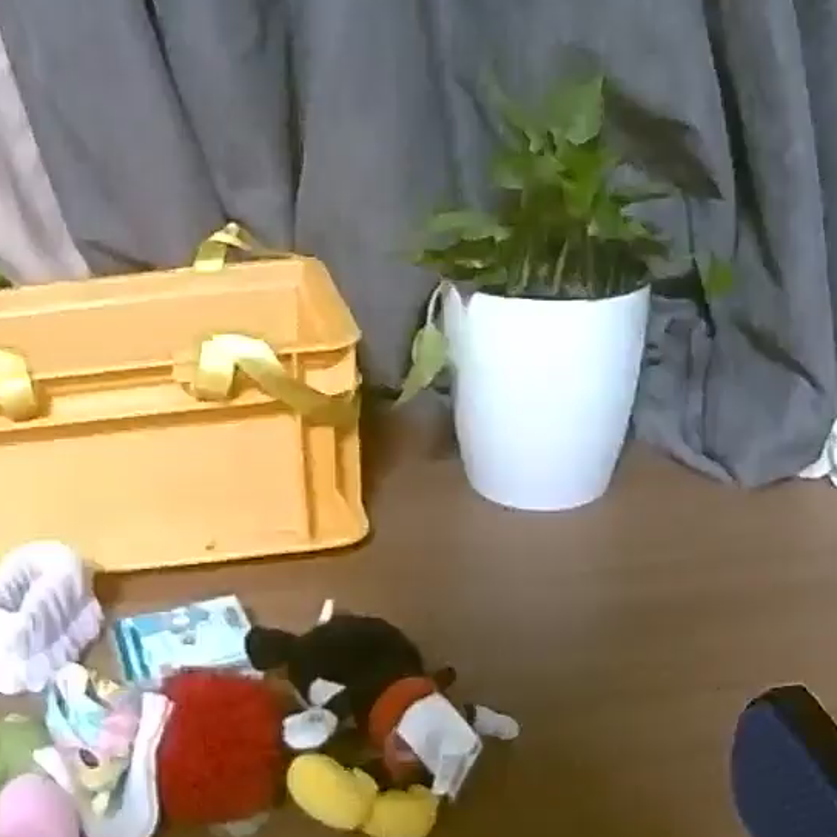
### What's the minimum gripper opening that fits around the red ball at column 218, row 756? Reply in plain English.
Roughly 5.3 cm.

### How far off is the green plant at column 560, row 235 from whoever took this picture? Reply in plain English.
About 55.2 cm from the camera.

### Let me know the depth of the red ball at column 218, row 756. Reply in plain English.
Approximately 37.2 cm.

